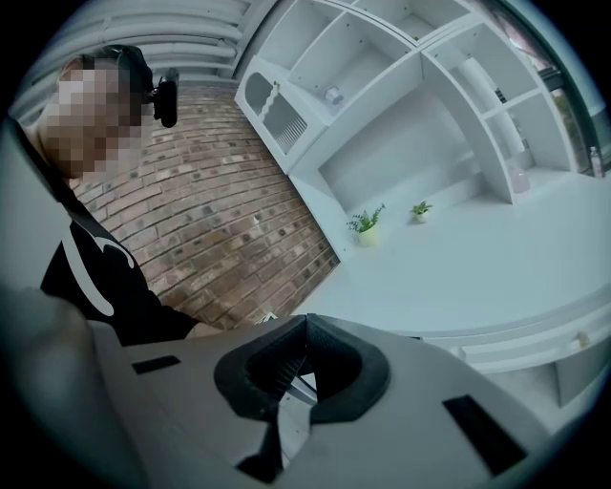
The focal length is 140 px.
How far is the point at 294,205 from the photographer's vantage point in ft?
2.630

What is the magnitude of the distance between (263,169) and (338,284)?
2.340ft

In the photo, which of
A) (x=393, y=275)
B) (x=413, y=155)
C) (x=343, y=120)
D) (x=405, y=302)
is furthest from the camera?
(x=413, y=155)

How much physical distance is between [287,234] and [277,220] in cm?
8.9

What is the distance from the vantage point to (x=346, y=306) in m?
0.361

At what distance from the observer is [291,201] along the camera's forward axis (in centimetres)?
79.6

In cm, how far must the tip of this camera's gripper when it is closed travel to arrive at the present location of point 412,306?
24.8

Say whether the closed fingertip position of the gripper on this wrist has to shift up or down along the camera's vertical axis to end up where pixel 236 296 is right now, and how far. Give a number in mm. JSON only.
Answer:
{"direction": "down", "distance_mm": 141}

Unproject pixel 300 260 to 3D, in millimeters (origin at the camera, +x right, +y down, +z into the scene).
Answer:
(-34, 76, 720)

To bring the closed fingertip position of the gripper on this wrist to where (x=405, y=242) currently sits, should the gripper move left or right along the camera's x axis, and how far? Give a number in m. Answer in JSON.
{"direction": "right", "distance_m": 0.381}

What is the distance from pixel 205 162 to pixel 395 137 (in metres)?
0.910

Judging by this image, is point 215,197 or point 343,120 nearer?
point 343,120

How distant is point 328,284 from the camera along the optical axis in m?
0.555

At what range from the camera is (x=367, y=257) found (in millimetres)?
583

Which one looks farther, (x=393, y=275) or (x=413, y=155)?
(x=413, y=155)

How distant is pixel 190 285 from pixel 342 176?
894 mm

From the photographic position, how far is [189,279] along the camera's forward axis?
1.350 feet

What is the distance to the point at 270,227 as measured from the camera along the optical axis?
67.0cm

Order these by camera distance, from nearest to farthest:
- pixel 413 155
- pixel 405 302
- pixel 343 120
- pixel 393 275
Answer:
pixel 405 302 < pixel 393 275 < pixel 343 120 < pixel 413 155

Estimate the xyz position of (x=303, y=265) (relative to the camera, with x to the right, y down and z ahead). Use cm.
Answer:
(-1.9, 10.0, 72.1)

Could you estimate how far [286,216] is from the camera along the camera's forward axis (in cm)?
74.7

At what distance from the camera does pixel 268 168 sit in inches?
30.07

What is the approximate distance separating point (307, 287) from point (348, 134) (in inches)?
29.95

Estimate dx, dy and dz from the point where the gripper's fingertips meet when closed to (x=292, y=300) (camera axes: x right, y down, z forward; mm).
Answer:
(-58, 198, 524)

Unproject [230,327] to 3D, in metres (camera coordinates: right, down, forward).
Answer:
(-0.278, 0.299, 0.448)

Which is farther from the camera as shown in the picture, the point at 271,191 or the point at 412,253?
the point at 271,191

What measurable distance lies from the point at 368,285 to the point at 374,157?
2.094ft
